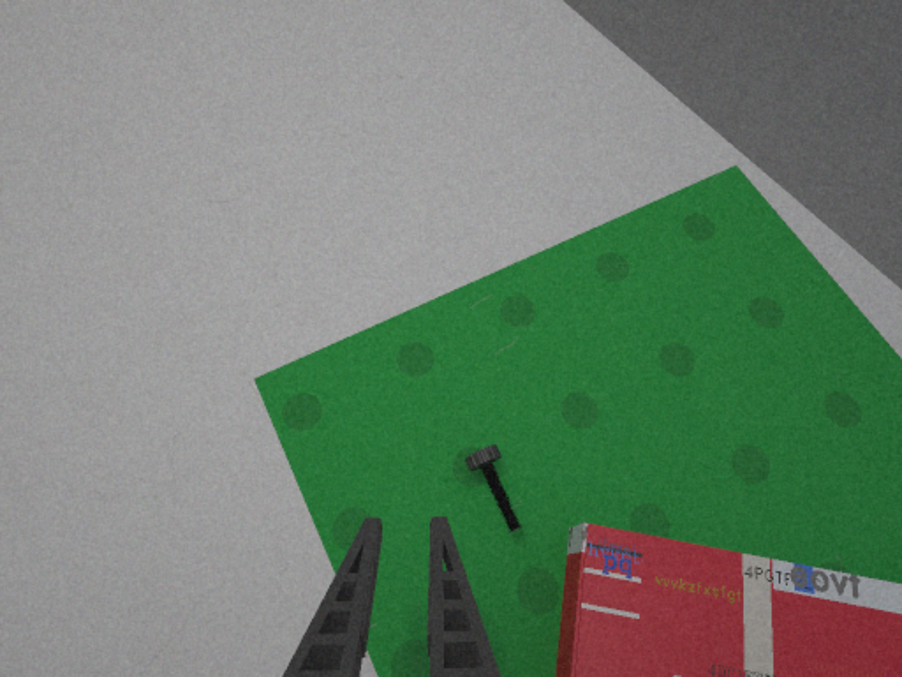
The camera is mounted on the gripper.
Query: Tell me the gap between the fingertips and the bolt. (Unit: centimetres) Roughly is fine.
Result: 5 centimetres.
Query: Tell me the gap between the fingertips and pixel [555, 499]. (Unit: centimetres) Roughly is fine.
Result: 7 centimetres.
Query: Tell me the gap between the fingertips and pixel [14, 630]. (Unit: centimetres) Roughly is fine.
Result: 13 centimetres.
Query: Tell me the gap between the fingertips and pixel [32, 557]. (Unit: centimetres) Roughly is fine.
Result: 13 centimetres.
